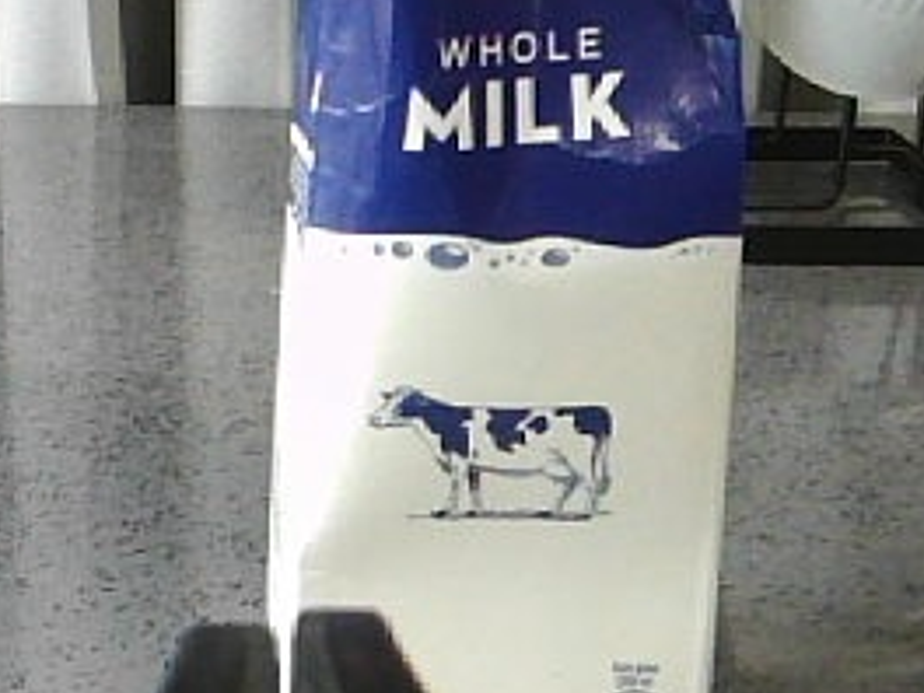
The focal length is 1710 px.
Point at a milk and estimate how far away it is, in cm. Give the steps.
Location: (516, 204)
Edge pixels: (293, 185), (740, 202)
Apparent size = √((740 - 293)² + (202 - 185)²) = 447 px
Actual size ≈ 6.9 cm
Distance = focal length · actual size / apparent size = 1710 · 6.9 / 447 = 26.4 cm
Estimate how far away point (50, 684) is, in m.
0.340
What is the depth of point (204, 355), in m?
0.499
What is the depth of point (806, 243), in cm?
57.7
